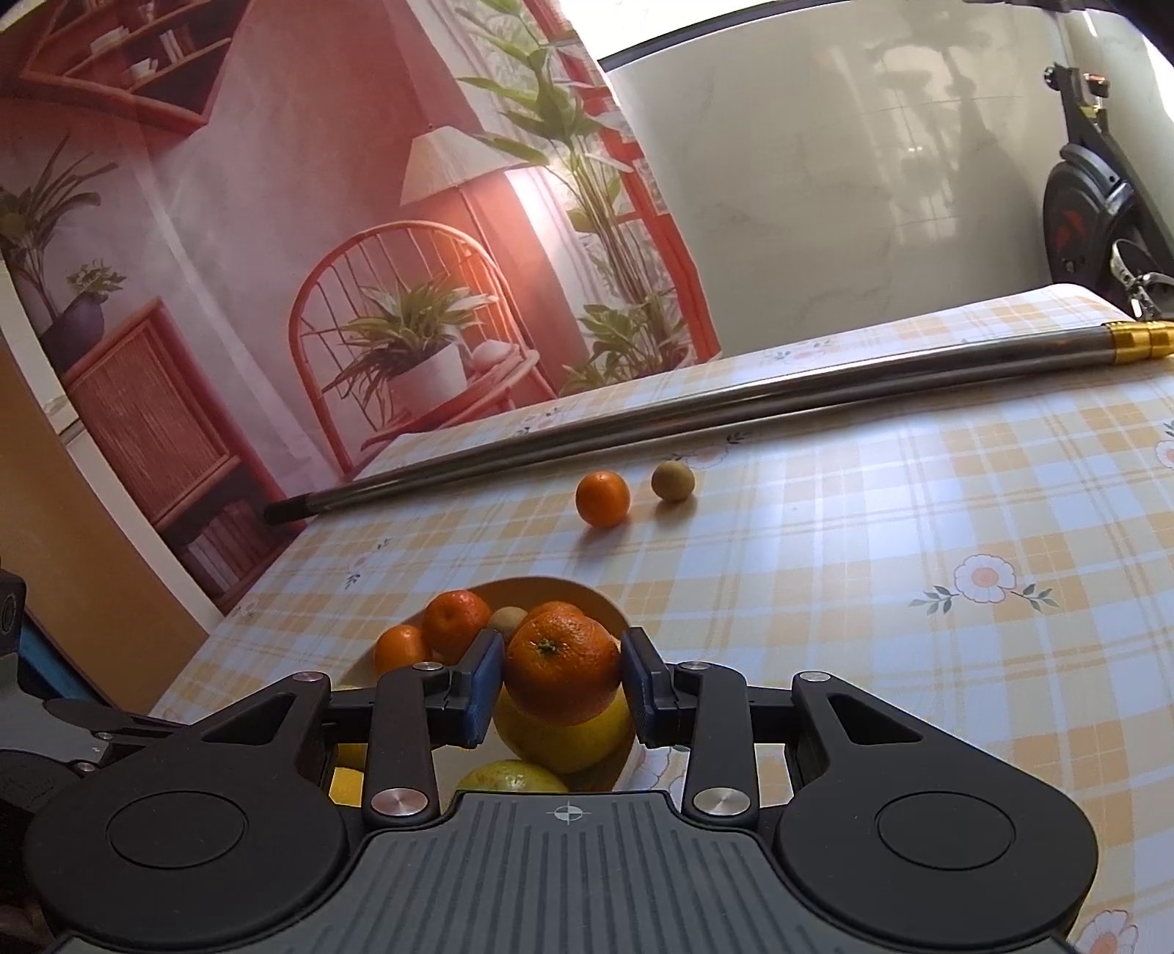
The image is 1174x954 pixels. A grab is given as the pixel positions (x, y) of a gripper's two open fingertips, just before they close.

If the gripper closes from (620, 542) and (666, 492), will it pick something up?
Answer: No

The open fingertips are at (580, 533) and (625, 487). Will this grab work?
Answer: Yes

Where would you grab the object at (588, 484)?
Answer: [[567, 533], [649, 487]]

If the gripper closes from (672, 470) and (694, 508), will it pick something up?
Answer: Yes

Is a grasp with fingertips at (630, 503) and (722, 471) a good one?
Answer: No

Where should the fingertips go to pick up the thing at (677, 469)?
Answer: [[657, 521], [699, 462]]

